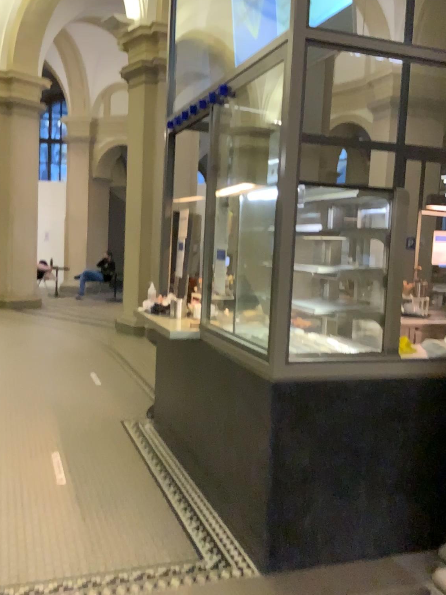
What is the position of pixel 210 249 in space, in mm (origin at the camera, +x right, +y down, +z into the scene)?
(-80, -303, 3979)

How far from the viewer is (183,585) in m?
2.83

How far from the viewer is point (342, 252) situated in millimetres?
3812

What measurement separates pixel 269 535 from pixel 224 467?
0.56 meters

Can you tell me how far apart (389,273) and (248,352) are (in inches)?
33.7

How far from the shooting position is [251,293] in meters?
4.35

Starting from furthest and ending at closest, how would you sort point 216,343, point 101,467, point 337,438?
point 101,467 > point 216,343 > point 337,438

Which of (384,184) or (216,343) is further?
(216,343)

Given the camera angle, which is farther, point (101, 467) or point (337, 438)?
point (101, 467)

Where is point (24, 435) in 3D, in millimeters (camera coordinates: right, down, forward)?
(-1473, 1023, 4711)

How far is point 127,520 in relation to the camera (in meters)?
3.44

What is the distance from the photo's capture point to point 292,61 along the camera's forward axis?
2.82 m

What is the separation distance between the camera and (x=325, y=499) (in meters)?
3.10

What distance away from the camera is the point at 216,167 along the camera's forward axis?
3.94 metres

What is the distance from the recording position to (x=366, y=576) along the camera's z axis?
296 centimetres

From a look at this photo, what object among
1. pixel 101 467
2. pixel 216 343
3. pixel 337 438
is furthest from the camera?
pixel 101 467

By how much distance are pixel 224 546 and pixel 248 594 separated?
429 millimetres

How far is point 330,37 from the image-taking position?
9.57 ft

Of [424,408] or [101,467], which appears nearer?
[424,408]

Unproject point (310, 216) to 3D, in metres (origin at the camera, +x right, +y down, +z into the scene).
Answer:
(0.54, -0.49, 3.85)

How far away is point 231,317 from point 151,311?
2.09 ft

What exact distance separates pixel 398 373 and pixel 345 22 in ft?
5.90

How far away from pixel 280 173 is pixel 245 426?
126 cm
